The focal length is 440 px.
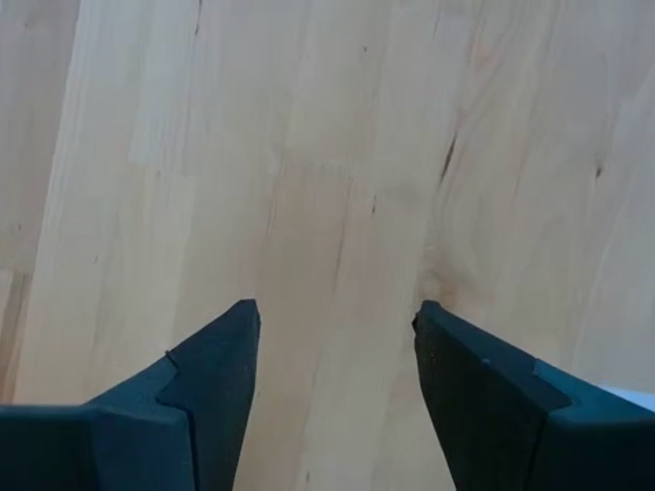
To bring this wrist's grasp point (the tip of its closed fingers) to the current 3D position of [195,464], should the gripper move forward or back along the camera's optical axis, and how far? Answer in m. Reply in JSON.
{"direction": "back", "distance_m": 0.049}

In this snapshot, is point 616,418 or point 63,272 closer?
point 616,418

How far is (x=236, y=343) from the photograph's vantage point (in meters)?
0.080

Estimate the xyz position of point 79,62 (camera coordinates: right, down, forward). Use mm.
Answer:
(-154, -114, 262)

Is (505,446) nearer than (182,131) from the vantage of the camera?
Yes

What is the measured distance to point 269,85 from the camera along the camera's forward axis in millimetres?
267

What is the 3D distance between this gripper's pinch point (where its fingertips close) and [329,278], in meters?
0.161

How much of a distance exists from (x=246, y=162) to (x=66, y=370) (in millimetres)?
175

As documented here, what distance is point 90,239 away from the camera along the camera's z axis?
265mm

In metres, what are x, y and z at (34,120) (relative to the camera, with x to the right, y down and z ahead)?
(-0.184, -0.078, 0.262)

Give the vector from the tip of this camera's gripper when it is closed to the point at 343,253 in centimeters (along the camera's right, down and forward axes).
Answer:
(0.7, -1.6, 16.1)

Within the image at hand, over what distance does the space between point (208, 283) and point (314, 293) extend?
6.6 centimetres

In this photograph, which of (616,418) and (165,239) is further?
(165,239)

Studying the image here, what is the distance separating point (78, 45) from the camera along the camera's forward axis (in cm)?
26.2

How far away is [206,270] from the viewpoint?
0.268 metres

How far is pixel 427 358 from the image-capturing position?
0.324 feet

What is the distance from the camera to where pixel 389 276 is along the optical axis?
272 mm

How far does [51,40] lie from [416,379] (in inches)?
12.17

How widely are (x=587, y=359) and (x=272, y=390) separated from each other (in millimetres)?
193

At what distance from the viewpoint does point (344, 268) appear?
27.1 cm

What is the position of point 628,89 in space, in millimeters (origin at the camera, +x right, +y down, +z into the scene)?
(177, -92, 274)

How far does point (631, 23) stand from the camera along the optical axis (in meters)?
0.273

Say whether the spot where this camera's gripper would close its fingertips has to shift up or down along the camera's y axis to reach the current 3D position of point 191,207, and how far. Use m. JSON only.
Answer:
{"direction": "up", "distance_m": 0.043}

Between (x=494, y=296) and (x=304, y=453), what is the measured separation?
0.152 meters

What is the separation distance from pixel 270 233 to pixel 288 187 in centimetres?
3.0
